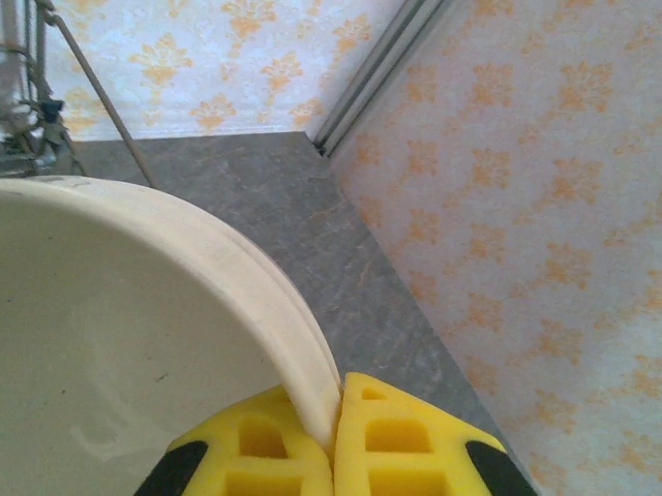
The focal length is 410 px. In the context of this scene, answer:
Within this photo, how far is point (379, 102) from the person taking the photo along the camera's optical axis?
0.57 metres

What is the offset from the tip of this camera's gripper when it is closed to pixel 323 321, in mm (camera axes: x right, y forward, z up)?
(-13, 341, -48)

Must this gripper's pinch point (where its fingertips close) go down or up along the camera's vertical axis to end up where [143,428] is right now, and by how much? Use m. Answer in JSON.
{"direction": "down", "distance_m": 0.026}

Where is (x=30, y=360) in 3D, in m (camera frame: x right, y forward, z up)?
(-0.093, 0.122, -0.035)

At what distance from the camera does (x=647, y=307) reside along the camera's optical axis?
1.333 feet

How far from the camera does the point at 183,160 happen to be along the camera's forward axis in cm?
45.4

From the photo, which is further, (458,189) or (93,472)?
(458,189)

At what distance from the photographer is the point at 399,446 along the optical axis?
0.237 feet

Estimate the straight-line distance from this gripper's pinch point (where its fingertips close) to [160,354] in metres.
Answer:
0.07

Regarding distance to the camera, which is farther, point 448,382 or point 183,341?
point 448,382

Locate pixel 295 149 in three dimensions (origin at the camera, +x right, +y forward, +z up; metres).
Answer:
(-0.056, 0.568, 0.134)

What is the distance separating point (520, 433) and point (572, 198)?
0.32m

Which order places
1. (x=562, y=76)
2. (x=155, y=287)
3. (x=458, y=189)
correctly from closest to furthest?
(x=155, y=287), (x=562, y=76), (x=458, y=189)

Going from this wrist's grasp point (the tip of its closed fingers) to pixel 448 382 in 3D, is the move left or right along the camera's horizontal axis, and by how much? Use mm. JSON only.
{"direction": "right", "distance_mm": 134}

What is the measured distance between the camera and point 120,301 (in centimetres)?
12.5

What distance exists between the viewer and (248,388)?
0.12 m

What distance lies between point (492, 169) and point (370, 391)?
17.96 inches

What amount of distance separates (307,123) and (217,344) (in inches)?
20.24

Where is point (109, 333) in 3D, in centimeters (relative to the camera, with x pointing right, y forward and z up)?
(-7.3, 12.9, -2.9)

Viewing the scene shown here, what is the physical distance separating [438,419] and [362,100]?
0.55 metres

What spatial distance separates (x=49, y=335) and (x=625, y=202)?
0.47 meters

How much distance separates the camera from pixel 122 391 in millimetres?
133

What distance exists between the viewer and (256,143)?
53.5 cm

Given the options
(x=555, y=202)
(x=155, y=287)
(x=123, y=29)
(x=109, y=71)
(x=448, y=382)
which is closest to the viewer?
(x=155, y=287)

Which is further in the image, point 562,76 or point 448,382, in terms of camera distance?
point 448,382

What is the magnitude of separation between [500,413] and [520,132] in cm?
37.1

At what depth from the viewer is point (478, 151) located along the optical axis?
491 millimetres
